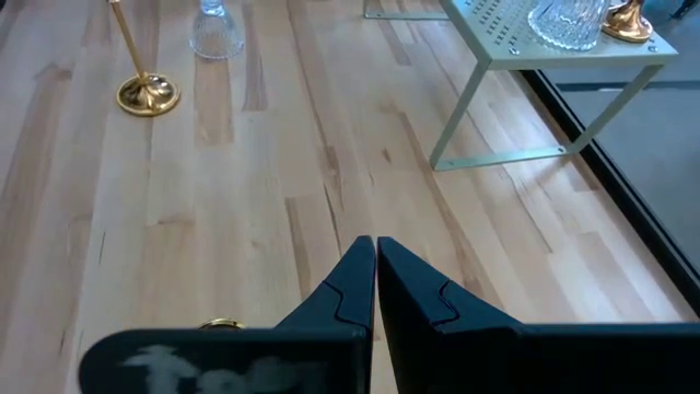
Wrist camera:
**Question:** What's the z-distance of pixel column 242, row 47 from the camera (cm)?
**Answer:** 49.2 cm.

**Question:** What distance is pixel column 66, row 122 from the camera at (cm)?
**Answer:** 37.9 cm.

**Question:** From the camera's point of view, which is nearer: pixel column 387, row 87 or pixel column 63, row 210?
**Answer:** Pixel column 63, row 210.

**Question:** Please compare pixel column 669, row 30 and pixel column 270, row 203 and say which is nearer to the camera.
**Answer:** Pixel column 270, row 203.

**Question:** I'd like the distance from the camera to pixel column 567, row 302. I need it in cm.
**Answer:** 35.9 cm.

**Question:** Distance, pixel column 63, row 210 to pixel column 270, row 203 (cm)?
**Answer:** 18.8 cm.

